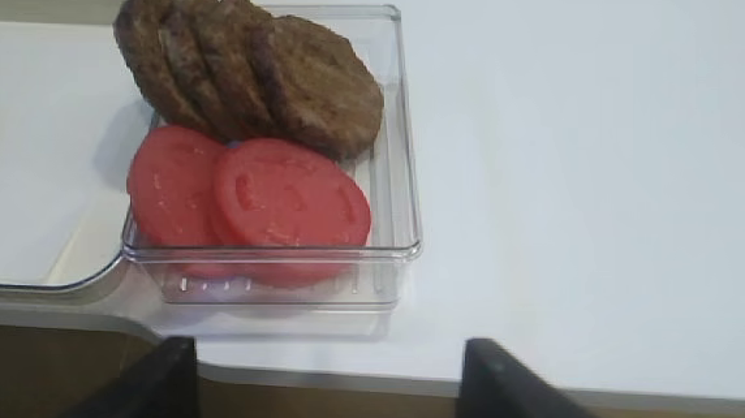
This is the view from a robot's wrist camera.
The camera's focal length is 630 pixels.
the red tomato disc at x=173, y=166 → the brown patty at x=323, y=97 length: 98 millimetres.
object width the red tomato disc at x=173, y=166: 40 millimetres.
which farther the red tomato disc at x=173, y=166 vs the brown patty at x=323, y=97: The brown patty.
